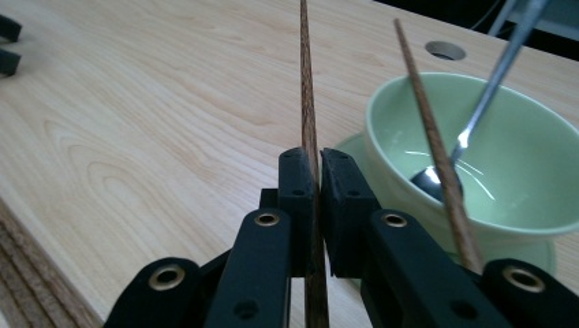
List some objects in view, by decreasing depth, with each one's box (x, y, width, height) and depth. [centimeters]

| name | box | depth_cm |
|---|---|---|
| light green bowl | [365, 72, 214, 177] | 19.2 |
| silver metal spoon | [411, 0, 139, 201] | 19.0 |
| light green saucer | [336, 134, 220, 142] | 18.7 |

